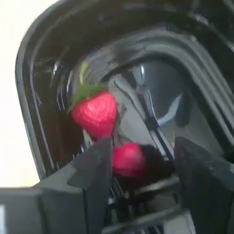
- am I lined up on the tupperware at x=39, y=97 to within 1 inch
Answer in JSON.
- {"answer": false}
